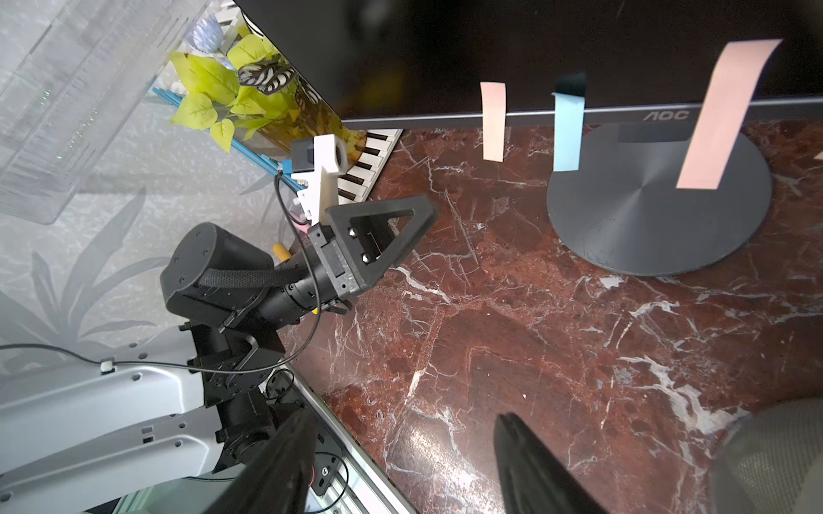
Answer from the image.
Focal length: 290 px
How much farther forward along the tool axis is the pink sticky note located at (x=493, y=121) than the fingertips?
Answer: 216 millimeters
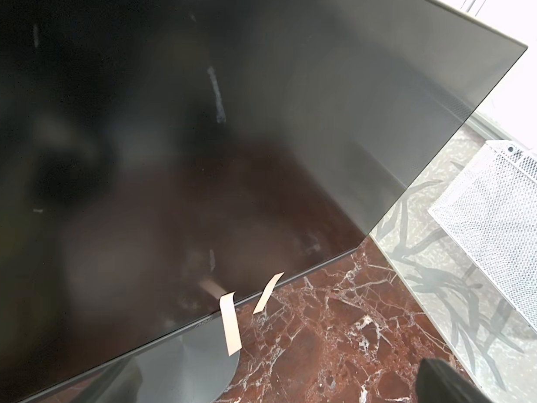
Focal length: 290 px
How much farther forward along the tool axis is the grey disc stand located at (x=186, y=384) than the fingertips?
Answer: 232 millimeters
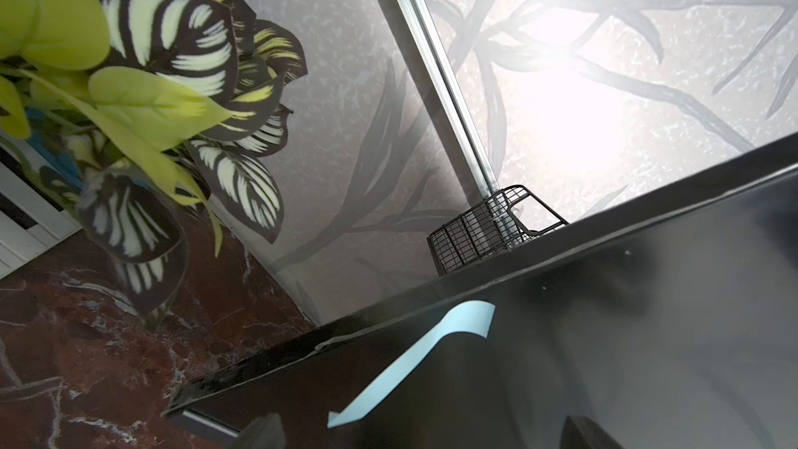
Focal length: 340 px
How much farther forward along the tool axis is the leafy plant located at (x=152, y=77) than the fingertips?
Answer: 90 millimeters
